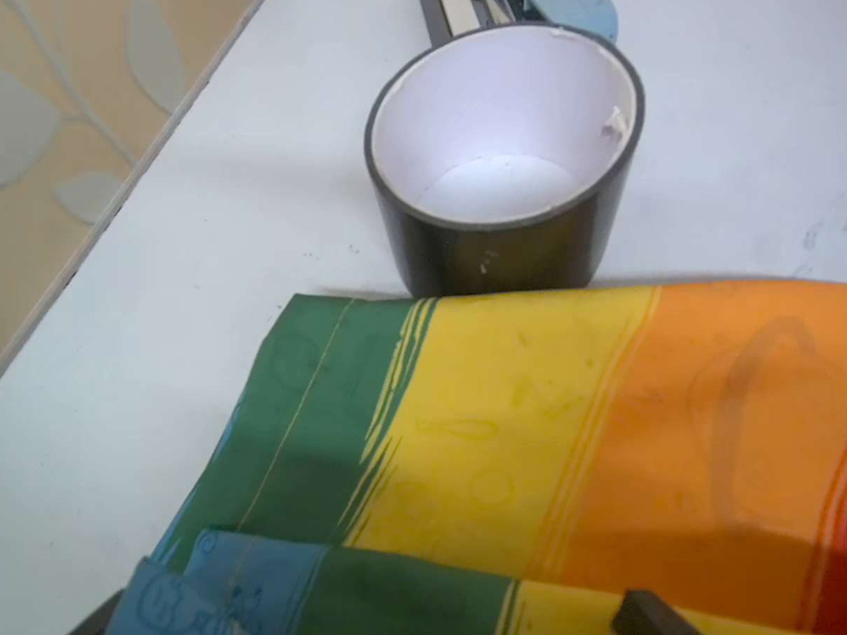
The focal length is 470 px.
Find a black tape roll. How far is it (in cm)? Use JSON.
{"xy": [515, 107], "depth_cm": 18.4}
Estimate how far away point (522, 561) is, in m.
0.132
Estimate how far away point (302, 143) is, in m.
0.246
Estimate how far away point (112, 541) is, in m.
0.168
